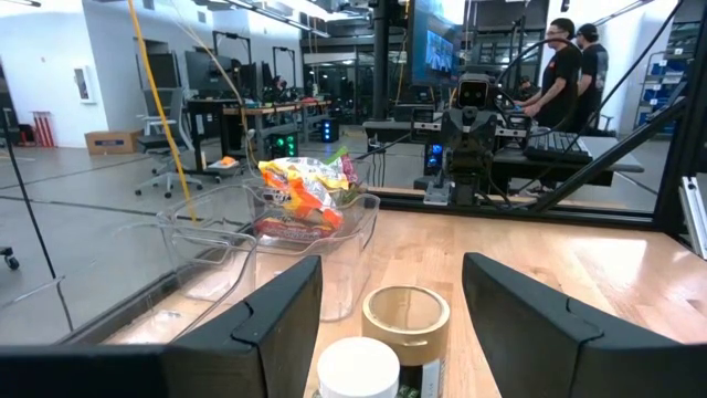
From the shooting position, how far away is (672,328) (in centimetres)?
38.5

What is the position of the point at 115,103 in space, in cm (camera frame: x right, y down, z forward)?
(-377.0, -155.1, 554.1)

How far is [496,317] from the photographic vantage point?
0.084m

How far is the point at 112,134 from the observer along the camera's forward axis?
216.12 inches

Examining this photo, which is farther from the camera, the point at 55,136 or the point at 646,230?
the point at 55,136

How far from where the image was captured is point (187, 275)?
486mm

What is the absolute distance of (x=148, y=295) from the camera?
16.87 inches

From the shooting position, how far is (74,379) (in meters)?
0.036

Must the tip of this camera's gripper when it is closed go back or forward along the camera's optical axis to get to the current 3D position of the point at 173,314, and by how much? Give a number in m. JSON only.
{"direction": "forward", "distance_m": 0.308}

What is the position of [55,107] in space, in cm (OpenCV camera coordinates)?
(-463.0, -145.9, 544.9)

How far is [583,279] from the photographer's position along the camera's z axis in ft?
1.597

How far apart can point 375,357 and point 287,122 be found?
5209 millimetres

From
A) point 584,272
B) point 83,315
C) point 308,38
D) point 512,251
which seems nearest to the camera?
point 83,315

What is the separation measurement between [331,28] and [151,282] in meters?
5.094

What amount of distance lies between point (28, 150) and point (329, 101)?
5.015 metres

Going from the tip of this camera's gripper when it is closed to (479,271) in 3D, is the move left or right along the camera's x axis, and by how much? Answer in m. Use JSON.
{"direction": "right", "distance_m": 0.022}

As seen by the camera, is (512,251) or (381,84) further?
(381,84)

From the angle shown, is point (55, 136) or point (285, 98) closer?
point (285, 98)

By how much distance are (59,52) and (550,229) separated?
271.16 inches

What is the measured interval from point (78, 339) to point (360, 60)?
4911 mm

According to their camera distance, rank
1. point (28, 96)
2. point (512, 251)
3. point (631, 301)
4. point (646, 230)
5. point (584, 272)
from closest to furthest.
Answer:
point (631, 301) < point (584, 272) < point (512, 251) < point (646, 230) < point (28, 96)

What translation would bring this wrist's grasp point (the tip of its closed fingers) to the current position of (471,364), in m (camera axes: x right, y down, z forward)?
(0.099, 0.135, 0.230)

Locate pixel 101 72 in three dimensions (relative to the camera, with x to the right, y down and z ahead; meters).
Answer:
(-3.818, -1.945, 5.291)

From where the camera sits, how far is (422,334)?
213mm

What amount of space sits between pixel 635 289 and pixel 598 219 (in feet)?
0.819

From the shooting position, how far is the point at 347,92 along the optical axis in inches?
195.88

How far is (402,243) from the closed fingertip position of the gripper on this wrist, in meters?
0.506
